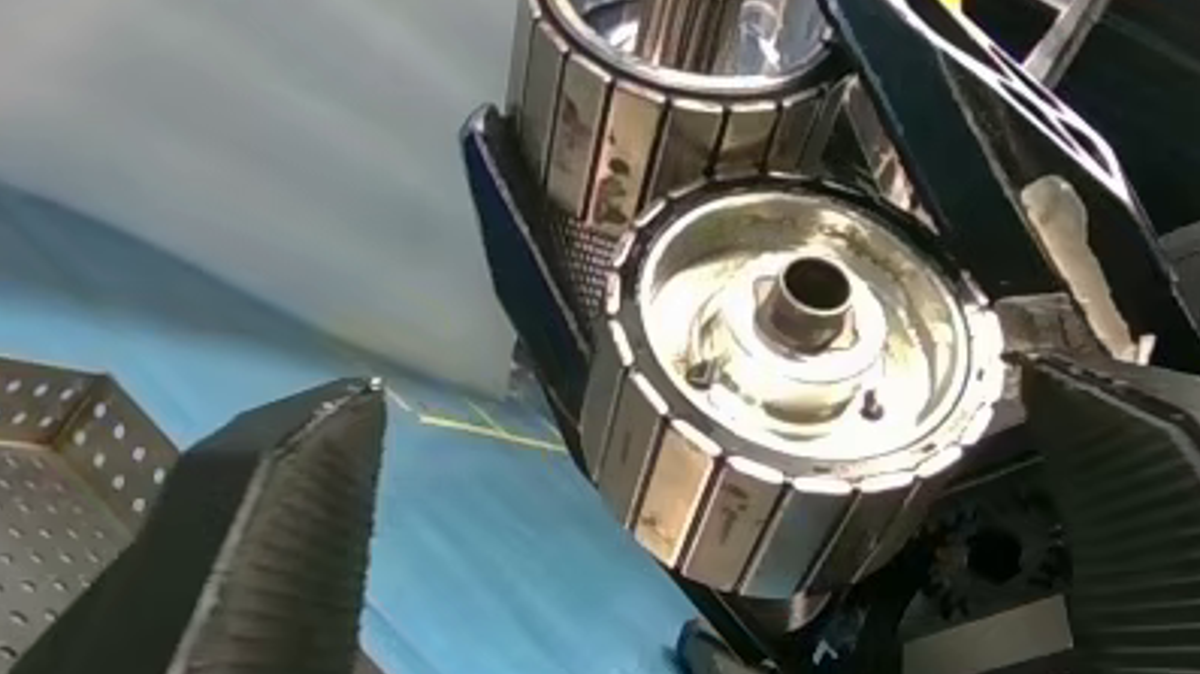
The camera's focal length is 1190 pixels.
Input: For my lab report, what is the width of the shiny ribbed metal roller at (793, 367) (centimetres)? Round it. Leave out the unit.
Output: 3
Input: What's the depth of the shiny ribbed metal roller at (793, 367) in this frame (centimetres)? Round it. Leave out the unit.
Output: 10
